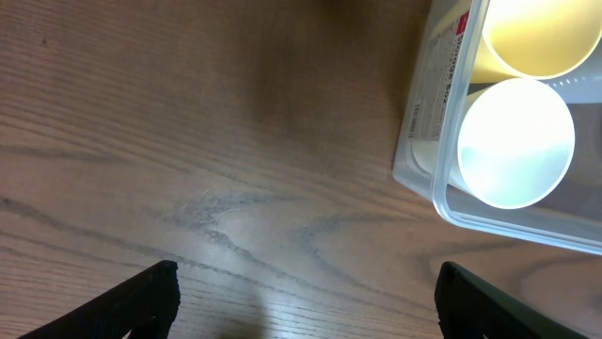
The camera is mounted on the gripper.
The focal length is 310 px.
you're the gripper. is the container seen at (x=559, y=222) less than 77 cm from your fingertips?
Yes

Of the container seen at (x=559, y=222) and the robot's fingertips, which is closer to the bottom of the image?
The robot's fingertips are closer to the bottom edge than the container seen at (x=559, y=222).

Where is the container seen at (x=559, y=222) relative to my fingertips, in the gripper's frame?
Move 9.7 in right, 3.9 in down and 6.7 in forward.

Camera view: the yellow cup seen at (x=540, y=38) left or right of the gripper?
Right for the yellow cup seen at (x=540, y=38).

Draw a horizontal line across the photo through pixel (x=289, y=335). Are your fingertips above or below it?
The fingertips appear above pixel (x=289, y=335) in the photo.

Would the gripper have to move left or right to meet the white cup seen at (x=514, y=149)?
Right, I think.

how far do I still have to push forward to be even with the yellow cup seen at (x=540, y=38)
Approximately 5.7 in.

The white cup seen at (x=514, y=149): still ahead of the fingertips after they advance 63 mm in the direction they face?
Yes

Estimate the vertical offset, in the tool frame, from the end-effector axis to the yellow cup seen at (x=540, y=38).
It's 2.5 in up.

